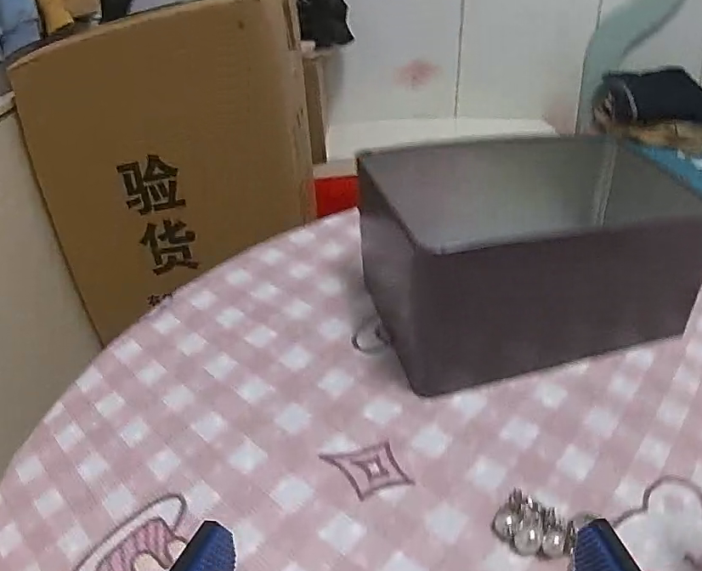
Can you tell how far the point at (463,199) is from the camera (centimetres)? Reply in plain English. It's roughly 26.5 cm from the lens.
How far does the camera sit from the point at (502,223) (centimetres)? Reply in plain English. Approximately 27.9 cm.
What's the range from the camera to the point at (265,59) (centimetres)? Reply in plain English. 71.7 cm or so.
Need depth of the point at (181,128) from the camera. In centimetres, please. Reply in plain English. 76.8 cm from the camera.
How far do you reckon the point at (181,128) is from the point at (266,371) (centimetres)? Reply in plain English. approx 65.5 cm
